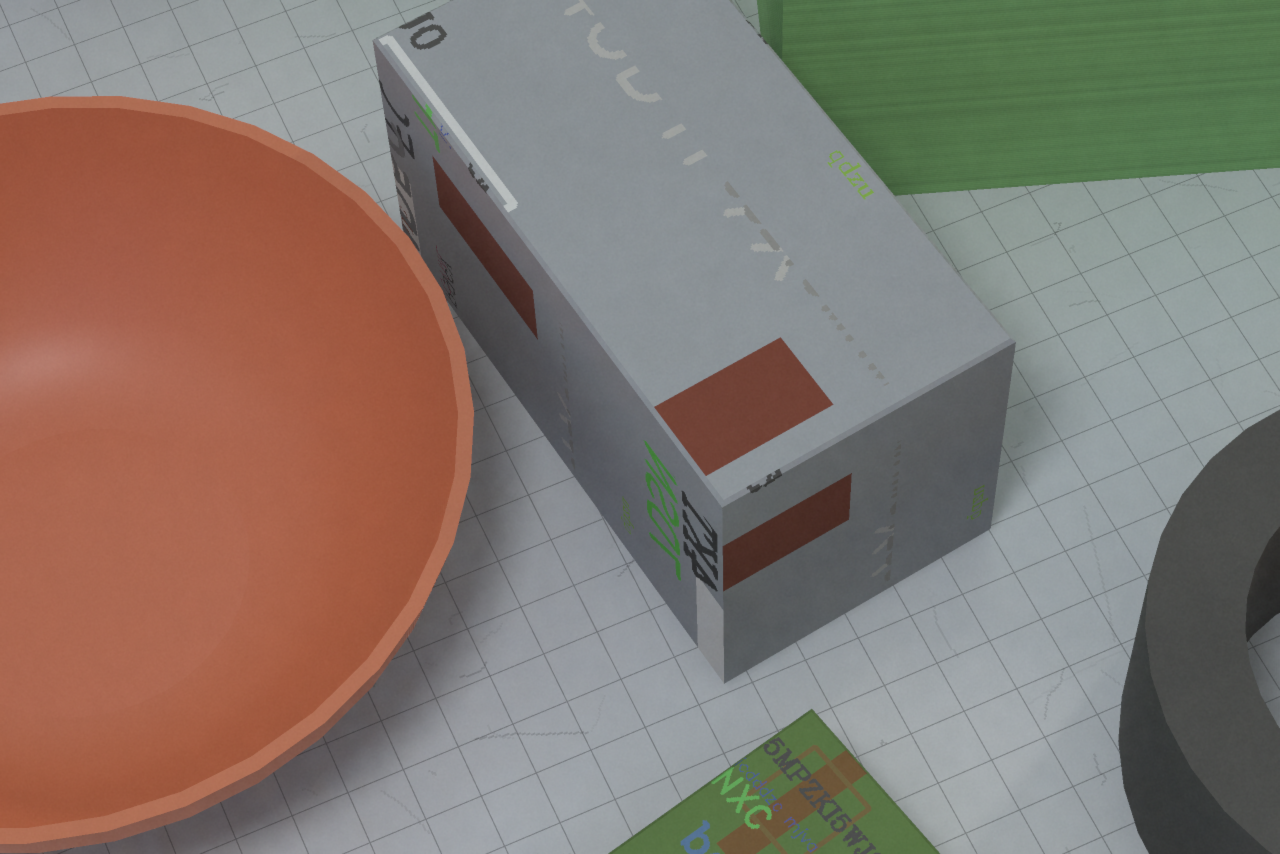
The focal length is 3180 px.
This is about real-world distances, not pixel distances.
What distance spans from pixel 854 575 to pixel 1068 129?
0.12 m

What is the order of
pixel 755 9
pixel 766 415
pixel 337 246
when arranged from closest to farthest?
pixel 766 415 → pixel 337 246 → pixel 755 9

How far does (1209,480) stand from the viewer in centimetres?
59.2

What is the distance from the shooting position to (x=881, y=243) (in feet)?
1.95

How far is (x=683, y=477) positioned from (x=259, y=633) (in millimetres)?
103

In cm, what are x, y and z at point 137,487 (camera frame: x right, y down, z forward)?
(-10.3, 1.2, 64.9)

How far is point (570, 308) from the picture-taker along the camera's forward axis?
59.1 centimetres

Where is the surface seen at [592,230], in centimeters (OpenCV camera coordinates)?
(-0.9, -3.7, 59.7)

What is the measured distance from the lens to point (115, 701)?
2.047 feet

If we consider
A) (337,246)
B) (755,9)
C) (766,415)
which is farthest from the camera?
(755,9)

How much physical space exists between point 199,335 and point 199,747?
0.306 ft

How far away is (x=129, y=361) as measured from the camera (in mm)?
661

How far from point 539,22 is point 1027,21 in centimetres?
9.9

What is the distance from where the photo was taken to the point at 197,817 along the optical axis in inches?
24.21

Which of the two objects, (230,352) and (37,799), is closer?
(37,799)

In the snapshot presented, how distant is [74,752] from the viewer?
24.29 inches

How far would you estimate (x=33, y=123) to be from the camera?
2.102 ft

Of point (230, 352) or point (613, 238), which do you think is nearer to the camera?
point (613, 238)

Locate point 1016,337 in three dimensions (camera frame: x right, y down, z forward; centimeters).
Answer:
(7.9, -1.9, 66.7)

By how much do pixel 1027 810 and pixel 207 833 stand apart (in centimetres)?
15.8

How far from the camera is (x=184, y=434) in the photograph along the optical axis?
2.149 feet

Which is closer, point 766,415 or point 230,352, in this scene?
point 766,415

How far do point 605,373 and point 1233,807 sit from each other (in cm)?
13.9
